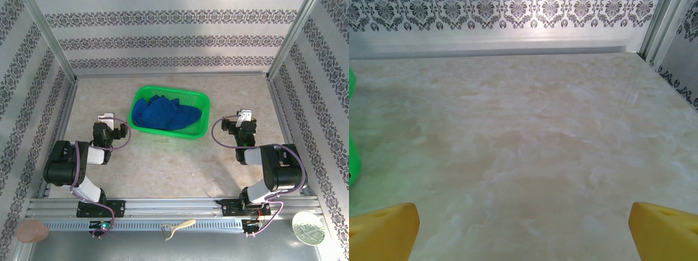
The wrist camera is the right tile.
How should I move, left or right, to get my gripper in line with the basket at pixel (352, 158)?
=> From what I can see, left.
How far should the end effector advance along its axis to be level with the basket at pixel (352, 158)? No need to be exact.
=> 10cm ahead.
